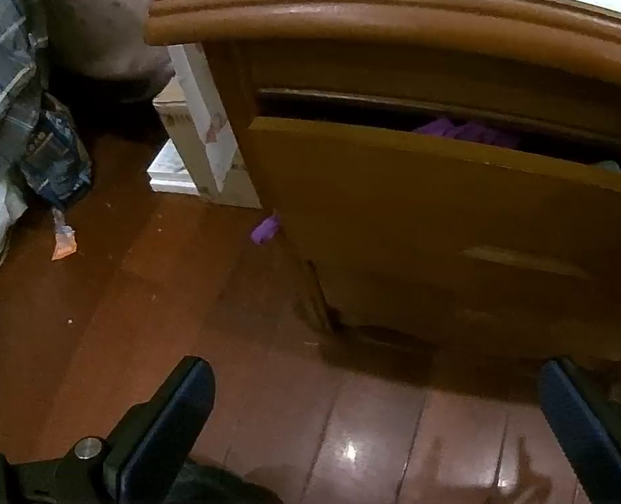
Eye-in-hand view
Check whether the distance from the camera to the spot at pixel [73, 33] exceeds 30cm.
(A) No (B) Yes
(B)

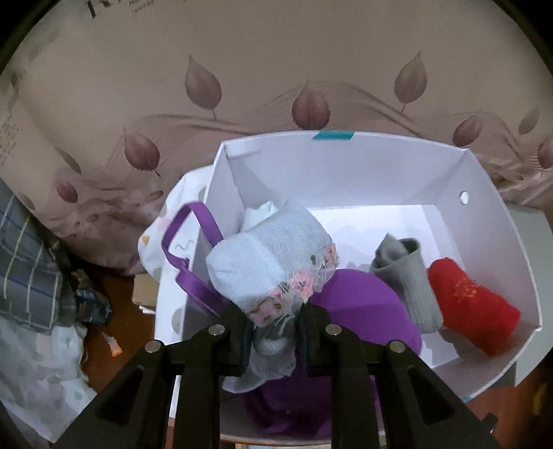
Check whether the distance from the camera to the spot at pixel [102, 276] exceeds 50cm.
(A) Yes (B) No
(A)

